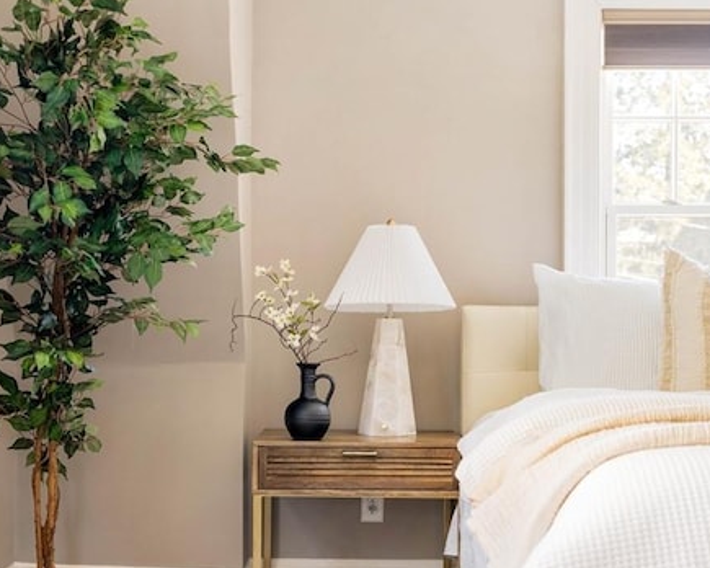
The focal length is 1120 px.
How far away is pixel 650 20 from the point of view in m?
3.84

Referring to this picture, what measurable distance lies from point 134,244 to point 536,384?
4.76 ft

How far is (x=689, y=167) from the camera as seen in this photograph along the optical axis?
3911 millimetres

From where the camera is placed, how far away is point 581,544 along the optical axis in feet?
5.78

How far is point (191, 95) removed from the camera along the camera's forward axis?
319cm

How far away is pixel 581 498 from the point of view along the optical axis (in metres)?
1.91

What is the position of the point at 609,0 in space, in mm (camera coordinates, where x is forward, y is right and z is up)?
(3821, 867, 963)

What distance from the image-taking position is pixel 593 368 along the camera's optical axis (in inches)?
130

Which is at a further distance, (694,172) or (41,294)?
(694,172)

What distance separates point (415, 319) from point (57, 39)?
1533 millimetres

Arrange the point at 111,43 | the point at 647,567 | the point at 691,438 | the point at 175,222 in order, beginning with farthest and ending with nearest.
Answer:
the point at 175,222
the point at 111,43
the point at 691,438
the point at 647,567

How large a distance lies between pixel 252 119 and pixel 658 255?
1483 millimetres

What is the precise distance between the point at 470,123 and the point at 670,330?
108 centimetres

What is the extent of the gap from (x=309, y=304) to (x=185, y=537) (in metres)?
0.86

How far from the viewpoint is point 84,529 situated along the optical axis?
11.9 feet

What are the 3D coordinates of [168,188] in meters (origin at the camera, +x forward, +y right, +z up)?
(2.91, -0.48, 0.24)

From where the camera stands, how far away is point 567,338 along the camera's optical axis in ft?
11.1

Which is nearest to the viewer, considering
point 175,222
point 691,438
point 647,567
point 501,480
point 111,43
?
point 647,567

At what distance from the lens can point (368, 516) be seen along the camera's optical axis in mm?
3743

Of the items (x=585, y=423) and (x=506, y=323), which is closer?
(x=585, y=423)

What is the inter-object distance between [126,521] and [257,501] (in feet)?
1.84

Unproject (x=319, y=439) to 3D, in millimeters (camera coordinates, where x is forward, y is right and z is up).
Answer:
(3407, -110, -475)

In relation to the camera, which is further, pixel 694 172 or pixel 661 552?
pixel 694 172
